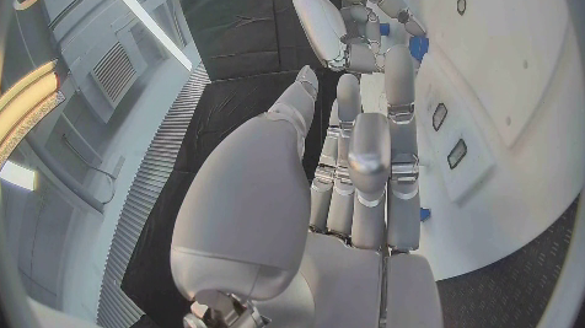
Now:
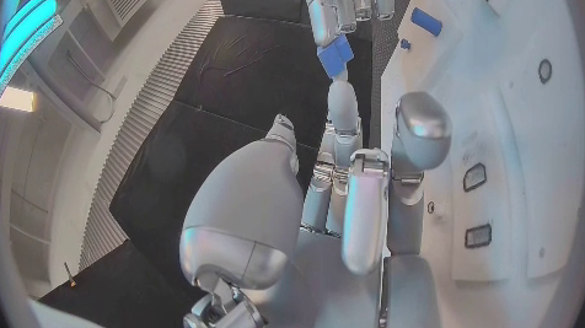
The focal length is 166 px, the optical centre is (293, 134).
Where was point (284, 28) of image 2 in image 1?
[267, 81]
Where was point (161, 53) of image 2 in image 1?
[156, 128]
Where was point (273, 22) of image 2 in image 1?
[256, 78]
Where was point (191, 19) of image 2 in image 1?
[180, 91]
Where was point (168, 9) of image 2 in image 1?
[157, 86]
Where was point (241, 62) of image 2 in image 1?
[233, 122]
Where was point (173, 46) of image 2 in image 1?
[167, 119]
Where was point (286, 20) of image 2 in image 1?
[268, 73]
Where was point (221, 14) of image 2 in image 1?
[208, 81]
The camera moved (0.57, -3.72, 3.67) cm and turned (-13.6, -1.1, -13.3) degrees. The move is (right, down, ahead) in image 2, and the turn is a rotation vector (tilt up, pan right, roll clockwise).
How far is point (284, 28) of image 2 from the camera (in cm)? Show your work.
Same point in image 1: (267, 81)
Lens distortion: too large to triangulate
Depth ≈ 121.0 cm
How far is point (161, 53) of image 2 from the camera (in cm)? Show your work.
Same point in image 1: (156, 128)
Lens distortion: too large to triangulate
Depth ≈ 117.4 cm
